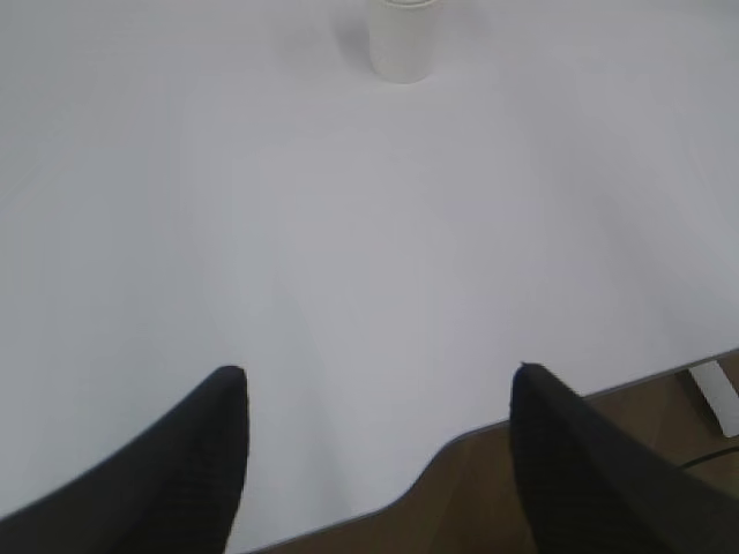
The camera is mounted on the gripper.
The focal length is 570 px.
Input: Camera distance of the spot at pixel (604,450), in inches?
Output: Approximately 3.3 in.
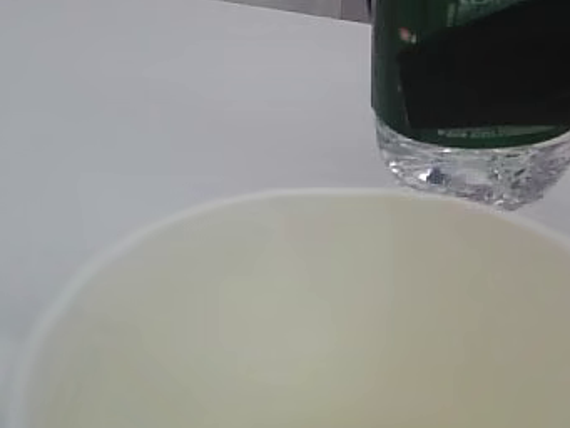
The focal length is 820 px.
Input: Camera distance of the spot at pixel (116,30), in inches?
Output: Approximately 21.4 in.
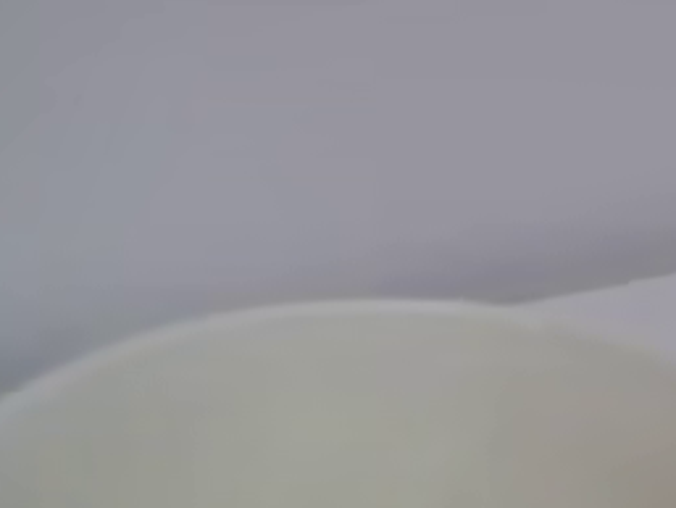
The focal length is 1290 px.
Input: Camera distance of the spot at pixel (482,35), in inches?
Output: Approximately 12.4 in.
